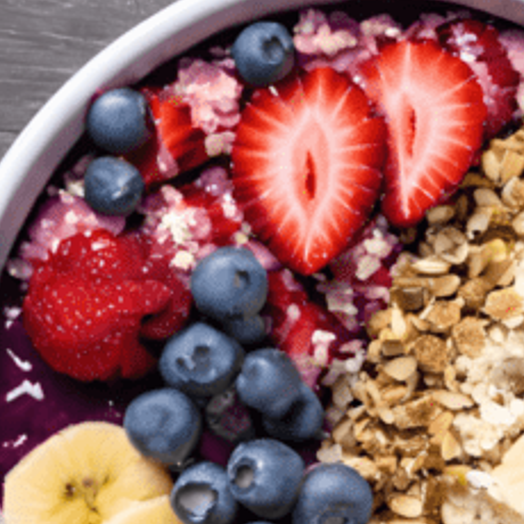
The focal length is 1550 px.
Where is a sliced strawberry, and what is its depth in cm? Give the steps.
Pixel: (308, 165)
Edge pixels: (299, 272), (320, 67)
Span in the image = sqrt((320 - 299)^2 + (272 - 67)^2) = 206 px
Actual span ≈ 3.6 cm
Depth = focal length * actual span / span in the image = 1550 * 3.6 / 206 = 27.1 cm
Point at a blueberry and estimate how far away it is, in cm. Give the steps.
Pixel: (201, 361)
Edge pixels: (158, 365), (242, 358)
Span in the image = sqrt((242 - 158)^2 + (365 - 358)^2) = 84 px
Actual span ≈ 1.4 cm
Depth = focal length * actual span / span in the image = 1550 * 1.4 / 84 = 25.8 cm
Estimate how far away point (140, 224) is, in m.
0.275
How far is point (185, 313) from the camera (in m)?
0.271
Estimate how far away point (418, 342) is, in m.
0.277
